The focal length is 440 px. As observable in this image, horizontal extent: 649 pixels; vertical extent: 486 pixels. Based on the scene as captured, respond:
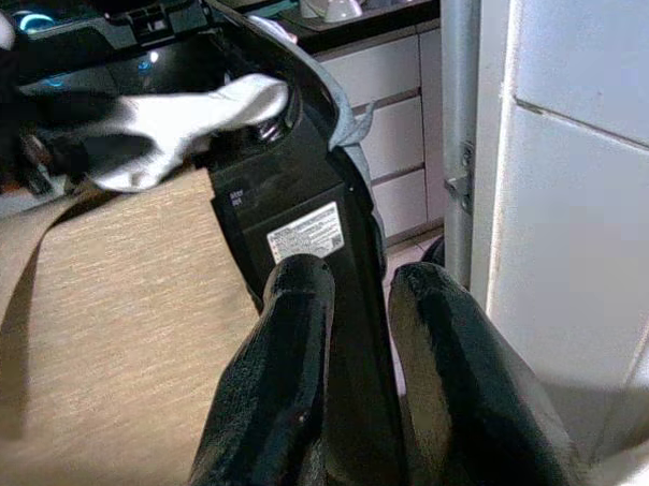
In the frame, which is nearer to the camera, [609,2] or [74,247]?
[609,2]

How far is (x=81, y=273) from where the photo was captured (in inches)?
11.37

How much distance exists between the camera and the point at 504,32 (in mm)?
235

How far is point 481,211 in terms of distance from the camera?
1.028 feet

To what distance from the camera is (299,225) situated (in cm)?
34.1

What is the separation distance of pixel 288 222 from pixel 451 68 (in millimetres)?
159

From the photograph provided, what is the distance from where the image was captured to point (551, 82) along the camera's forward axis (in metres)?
0.225

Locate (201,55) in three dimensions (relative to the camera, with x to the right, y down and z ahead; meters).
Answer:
(-0.158, -0.242, 0.553)

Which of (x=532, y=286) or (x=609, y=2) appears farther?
(x=532, y=286)

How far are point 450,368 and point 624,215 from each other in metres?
0.203

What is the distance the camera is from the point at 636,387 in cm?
25.2

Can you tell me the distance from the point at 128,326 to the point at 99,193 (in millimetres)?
99

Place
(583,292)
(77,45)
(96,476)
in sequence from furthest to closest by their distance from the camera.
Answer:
(77,45) → (96,476) → (583,292)

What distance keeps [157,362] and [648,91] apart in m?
0.350

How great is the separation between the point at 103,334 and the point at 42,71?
428 mm

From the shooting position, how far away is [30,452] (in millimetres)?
337

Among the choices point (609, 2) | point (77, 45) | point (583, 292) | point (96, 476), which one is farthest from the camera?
point (77, 45)

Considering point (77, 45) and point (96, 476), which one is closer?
point (96, 476)

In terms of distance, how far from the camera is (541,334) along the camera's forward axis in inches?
12.50

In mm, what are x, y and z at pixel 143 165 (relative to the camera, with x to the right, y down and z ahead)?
(-118, -51, 282)

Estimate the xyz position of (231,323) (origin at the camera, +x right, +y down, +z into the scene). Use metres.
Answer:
(-0.075, 0.065, 0.351)

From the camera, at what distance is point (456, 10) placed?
258 mm

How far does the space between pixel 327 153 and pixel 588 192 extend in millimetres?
178
